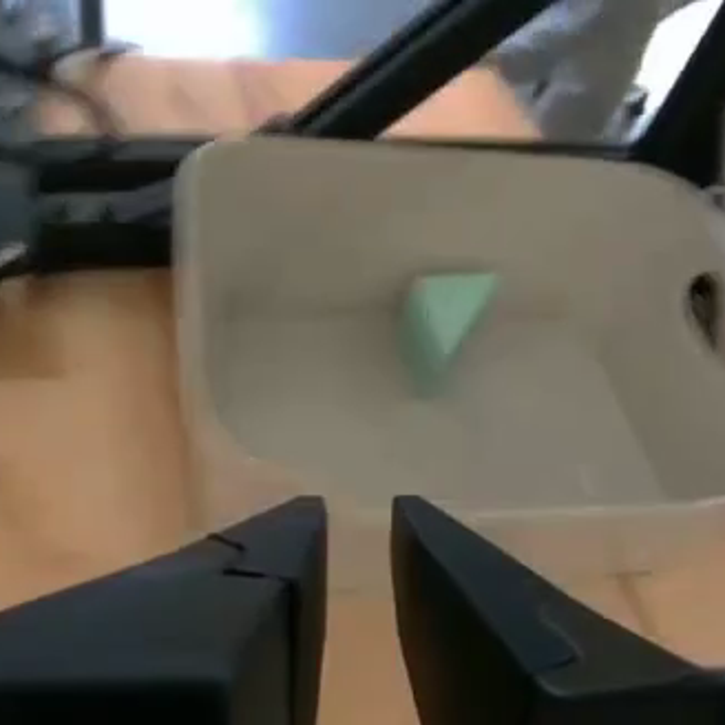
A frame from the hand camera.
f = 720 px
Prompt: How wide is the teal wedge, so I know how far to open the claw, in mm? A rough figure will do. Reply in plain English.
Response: About 31 millimeters.

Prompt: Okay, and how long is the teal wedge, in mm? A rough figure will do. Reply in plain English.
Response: 44 millimeters.

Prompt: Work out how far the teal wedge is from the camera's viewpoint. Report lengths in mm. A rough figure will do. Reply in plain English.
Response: About 283 millimeters from the camera.

